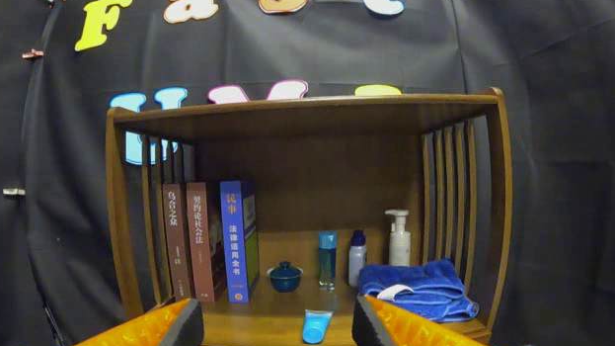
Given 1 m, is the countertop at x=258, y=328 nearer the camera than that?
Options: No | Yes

Yes

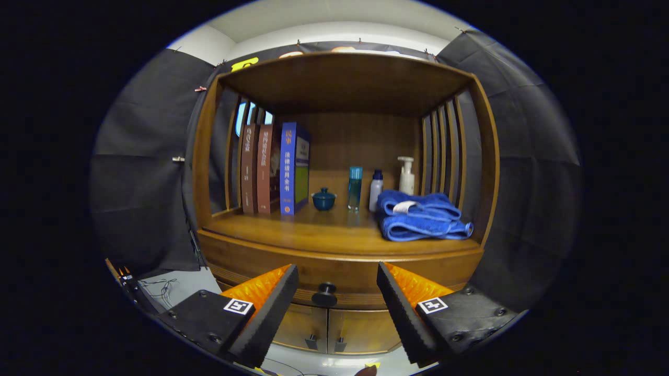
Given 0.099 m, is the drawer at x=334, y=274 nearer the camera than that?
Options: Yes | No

No

